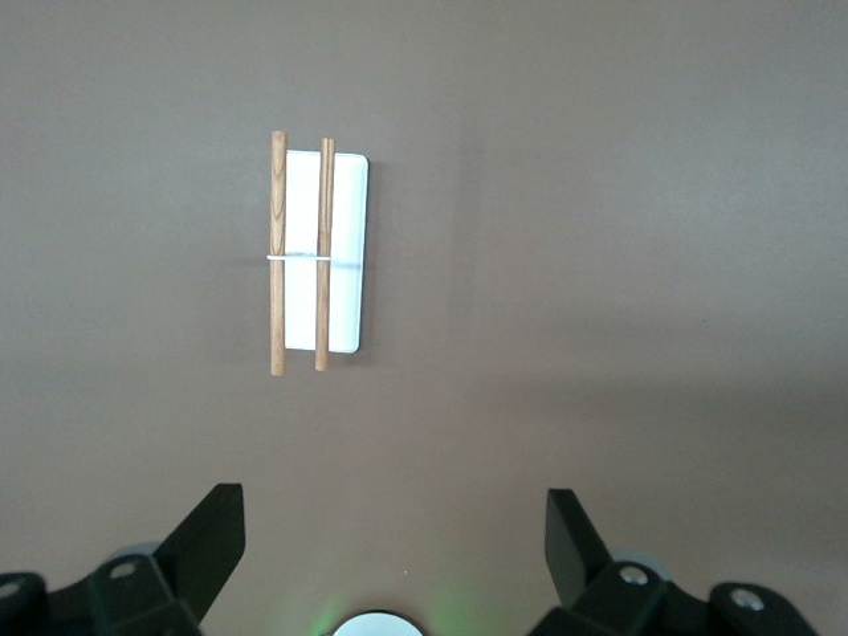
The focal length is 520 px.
<question>Would the gripper still be short of the wooden rod at column 327, row 145 after advancing 50cm in the direction it points?</question>
<answer>nope</answer>
<question>Tell me whether the wooden rod at column 327, row 145 is left or right of the end effector.</question>
<answer>left</answer>
